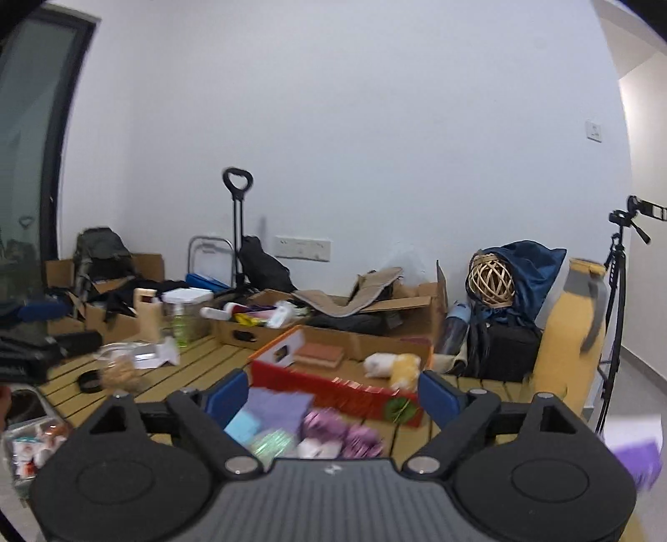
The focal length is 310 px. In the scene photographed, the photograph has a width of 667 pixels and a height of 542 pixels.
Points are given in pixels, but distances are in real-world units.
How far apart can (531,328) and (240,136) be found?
4.805 feet

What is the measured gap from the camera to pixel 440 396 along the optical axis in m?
0.111

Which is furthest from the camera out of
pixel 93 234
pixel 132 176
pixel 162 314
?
pixel 132 176

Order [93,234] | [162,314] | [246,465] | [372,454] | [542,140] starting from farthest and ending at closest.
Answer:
[93,234] → [542,140] → [162,314] → [372,454] → [246,465]

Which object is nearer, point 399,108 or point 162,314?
point 162,314

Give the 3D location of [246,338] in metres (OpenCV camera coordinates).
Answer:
(-0.223, 0.095, 0.762)

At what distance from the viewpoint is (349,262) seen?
1283 mm

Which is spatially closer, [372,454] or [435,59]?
[372,454]

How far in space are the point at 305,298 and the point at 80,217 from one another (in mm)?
1653

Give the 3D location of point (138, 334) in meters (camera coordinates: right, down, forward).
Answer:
(-0.594, 0.101, 0.800)

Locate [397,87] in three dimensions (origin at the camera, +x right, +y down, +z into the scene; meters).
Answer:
(0.262, -0.890, 1.052)

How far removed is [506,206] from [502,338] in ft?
1.876

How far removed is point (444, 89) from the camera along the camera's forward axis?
1.003 meters

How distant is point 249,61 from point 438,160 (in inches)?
41.92

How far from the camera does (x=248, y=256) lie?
1143 mm

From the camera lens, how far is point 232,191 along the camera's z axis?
1061 millimetres

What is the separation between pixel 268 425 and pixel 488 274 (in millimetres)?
892

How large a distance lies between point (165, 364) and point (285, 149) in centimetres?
103.2

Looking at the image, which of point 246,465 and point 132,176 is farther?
point 132,176

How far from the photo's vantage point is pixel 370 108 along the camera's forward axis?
1106 mm

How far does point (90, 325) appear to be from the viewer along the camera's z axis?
37.26 inches

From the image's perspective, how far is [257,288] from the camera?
3.785 feet

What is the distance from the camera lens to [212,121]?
1296mm
